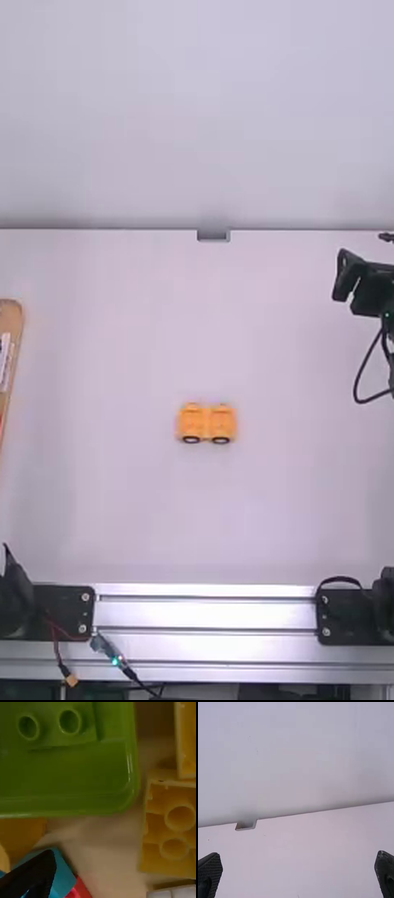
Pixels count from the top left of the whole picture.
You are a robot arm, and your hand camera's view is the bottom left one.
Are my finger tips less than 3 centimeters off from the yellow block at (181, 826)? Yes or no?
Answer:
no
